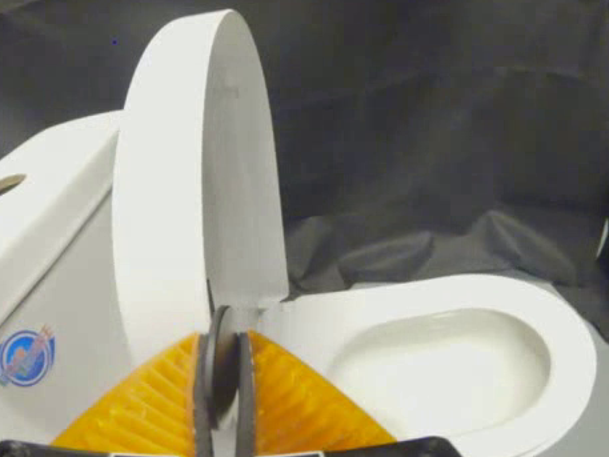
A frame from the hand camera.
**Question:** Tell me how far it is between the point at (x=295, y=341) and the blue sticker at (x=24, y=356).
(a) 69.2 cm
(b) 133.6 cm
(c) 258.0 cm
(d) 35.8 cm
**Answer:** d

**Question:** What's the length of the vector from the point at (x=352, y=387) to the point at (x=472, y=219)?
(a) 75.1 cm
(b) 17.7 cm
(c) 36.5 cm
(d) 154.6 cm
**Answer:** a

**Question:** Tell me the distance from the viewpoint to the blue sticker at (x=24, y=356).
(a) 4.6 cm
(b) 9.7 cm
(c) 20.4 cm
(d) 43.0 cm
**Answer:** c

